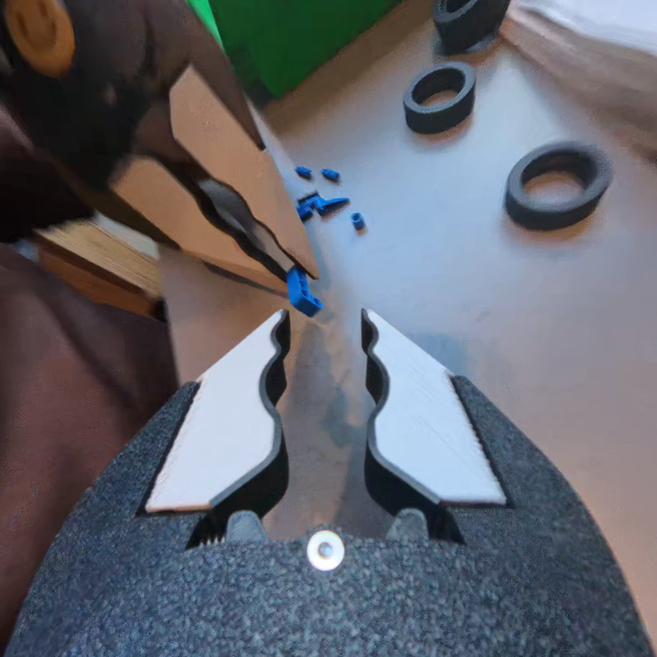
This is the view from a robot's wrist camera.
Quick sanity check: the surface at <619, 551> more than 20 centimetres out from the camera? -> No.
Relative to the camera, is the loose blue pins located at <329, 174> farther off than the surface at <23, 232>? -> No.
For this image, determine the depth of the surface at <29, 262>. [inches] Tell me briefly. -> The distance between the lens and the surface at <29, 262> is 11 inches.
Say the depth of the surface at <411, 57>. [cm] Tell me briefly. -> The camera sees the surface at <411, 57> at a depth of 25 centimetres.
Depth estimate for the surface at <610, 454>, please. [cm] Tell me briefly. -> From the lens, the surface at <610, 454> is about 12 centimetres away.
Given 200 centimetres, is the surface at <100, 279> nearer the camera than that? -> Yes.
